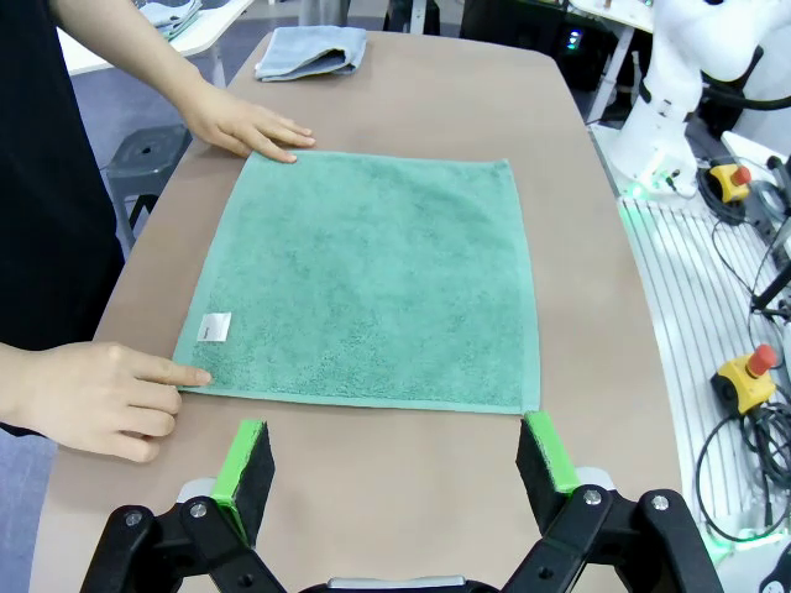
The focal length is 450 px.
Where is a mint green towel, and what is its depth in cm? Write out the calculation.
Position in the image: (371, 277)
Opposite edges: (203, 270), (532, 290)
Apparent size = √((532 − 203)² + (290 − 270)²) = 330 px
Actual size ≈ 35.0 cm
Depth = focal length × actual size ÷ apparent size = 450 × 35.0 ÷ 330 = 47.7 cm
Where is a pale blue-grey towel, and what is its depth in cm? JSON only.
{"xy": [308, 53], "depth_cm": 69.3}
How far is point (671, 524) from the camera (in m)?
0.08
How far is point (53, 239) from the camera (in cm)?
35.3
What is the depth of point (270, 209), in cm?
49.8
